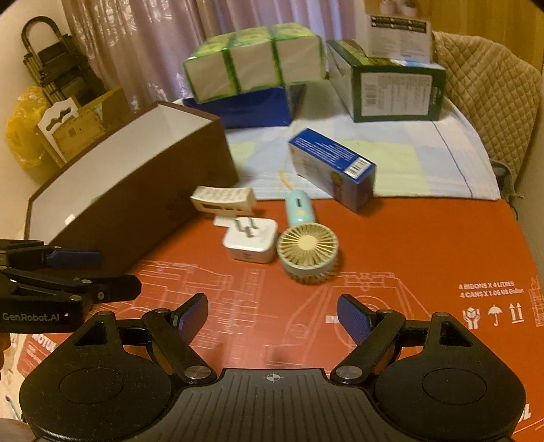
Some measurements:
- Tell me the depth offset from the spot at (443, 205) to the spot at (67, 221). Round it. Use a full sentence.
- From the viewpoint, the spot at (67, 221) is farther than the spot at (443, 205) by approximately 0.11 meters.
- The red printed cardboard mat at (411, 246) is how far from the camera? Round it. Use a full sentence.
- In this image, the depth of the red printed cardboard mat at (411, 246) is roughly 0.28 meters.
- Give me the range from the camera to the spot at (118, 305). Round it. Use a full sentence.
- Seen from the camera, the spot at (118, 305) lies at a depth of 0.29 meters.
